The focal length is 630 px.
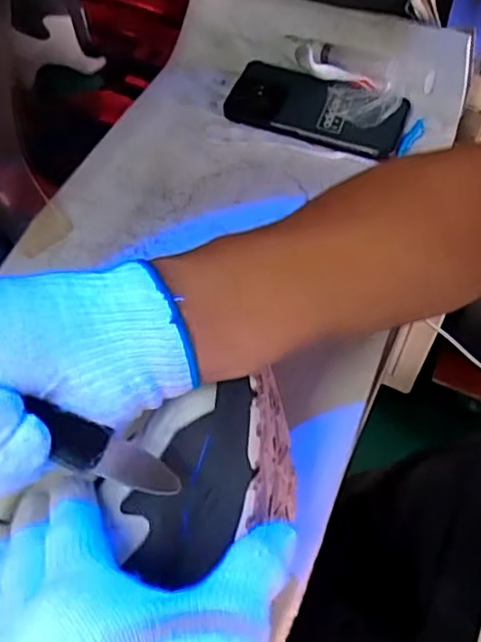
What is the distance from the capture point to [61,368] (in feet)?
0.943

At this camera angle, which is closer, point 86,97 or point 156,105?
point 156,105

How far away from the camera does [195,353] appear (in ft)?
1.031

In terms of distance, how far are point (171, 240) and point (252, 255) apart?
0.211 m

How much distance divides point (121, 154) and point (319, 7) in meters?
0.243

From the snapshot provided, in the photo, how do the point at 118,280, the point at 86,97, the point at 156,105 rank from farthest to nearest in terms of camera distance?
the point at 86,97 > the point at 156,105 > the point at 118,280

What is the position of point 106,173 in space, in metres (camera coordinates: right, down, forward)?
(-0.113, -0.128, 0.551)

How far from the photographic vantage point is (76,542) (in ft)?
0.958

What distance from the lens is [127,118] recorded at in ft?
1.956

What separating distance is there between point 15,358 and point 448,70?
45.8 cm

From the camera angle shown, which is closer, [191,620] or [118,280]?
[191,620]

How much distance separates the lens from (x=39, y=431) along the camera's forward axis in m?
0.281

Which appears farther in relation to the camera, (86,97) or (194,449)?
(86,97)

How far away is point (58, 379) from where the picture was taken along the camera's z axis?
0.289 meters

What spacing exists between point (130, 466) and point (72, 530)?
36 millimetres

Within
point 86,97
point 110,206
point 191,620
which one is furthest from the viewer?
point 86,97

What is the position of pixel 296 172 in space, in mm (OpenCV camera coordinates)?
(51, -134, 550)

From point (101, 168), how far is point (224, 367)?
0.984 feet

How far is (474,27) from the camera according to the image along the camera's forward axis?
517 millimetres

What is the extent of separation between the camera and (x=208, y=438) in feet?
1.086

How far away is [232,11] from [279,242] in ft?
1.320

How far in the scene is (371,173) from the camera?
359mm

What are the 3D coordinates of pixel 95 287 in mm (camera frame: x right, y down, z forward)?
(-65, -17, 299)
